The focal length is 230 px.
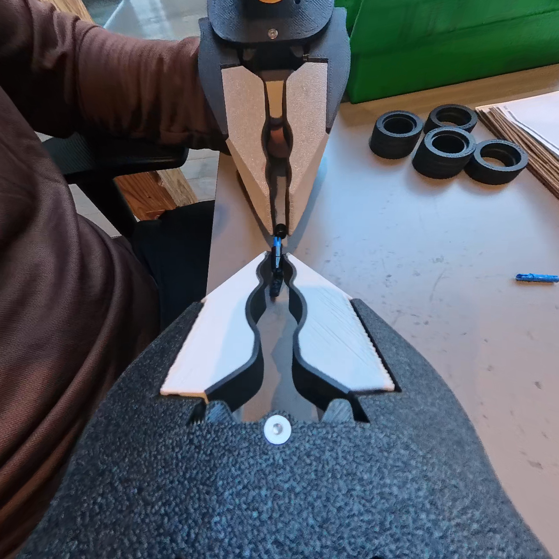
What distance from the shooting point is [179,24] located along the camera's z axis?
2312mm

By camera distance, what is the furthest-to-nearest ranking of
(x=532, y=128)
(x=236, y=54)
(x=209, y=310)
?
1. (x=532, y=128)
2. (x=236, y=54)
3. (x=209, y=310)

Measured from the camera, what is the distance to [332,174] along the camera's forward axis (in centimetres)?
23.4

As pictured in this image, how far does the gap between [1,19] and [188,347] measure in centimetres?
33.6

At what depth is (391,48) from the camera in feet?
0.760

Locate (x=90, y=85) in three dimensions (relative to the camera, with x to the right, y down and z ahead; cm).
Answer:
(-19.5, -20.0, 24.2)

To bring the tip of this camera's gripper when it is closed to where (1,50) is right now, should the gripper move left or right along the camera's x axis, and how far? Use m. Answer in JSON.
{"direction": "left", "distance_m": 0.240}

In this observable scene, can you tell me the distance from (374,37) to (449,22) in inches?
2.79

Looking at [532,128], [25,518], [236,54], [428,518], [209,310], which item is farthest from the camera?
[532,128]

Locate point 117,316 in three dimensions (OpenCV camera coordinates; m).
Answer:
(-0.153, 0.035, 0.222)

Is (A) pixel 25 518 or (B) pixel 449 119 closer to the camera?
(A) pixel 25 518

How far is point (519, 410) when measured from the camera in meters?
0.135

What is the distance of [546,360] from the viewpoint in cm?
14.5

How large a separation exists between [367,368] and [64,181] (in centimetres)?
30.5

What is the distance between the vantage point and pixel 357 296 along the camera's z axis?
17.6 centimetres

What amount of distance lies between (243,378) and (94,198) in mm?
458

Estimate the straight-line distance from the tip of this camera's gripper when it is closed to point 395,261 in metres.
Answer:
0.098

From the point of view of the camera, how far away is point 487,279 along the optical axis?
17.1 centimetres

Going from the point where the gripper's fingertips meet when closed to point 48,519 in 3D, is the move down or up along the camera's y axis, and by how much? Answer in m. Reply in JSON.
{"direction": "down", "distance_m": 0.057}

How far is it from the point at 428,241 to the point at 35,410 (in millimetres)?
312

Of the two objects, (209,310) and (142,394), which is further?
(209,310)

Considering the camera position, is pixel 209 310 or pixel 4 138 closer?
pixel 209 310

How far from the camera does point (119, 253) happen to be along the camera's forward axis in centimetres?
27.1

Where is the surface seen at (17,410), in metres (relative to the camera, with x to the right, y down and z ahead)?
(-0.170, 0.085, 0.153)

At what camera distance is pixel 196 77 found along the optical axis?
8.62 inches

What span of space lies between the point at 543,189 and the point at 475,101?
13.5 cm

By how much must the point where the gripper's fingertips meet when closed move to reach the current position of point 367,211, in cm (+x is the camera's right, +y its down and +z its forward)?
(7.9, -4.6, 5.7)
